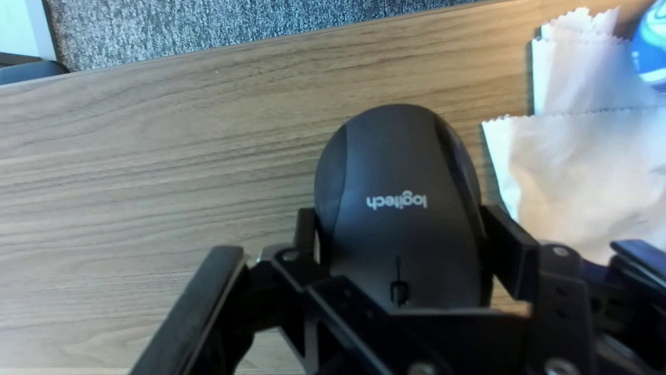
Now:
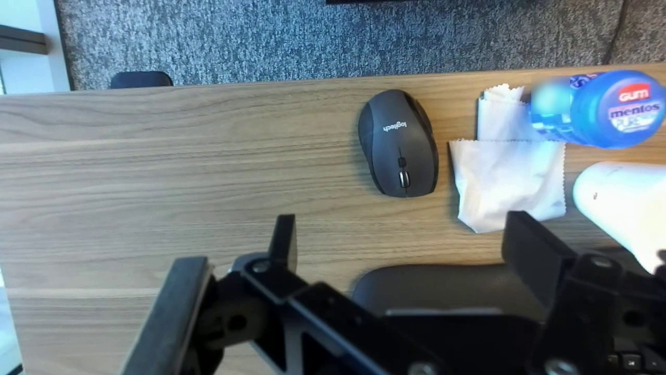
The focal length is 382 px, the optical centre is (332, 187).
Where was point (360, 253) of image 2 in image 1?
hidden
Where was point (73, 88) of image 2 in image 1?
hidden
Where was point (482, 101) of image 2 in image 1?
[539, 44]
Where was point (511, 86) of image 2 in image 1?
[593, 11]
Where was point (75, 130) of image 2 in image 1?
out of view
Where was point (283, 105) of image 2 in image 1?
[208, 89]
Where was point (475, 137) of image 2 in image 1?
[531, 111]
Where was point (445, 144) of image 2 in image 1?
[477, 127]
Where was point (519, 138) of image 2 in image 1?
[616, 105]
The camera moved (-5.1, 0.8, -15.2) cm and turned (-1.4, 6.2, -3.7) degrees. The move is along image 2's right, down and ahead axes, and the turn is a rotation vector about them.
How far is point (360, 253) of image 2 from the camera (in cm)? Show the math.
Match in image 1: hidden, so can't triangulate
Estimated depth ≈ 41.0 cm
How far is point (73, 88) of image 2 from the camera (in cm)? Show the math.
Match in image 1: hidden, so can't triangulate
Estimated depth ≈ 114.0 cm
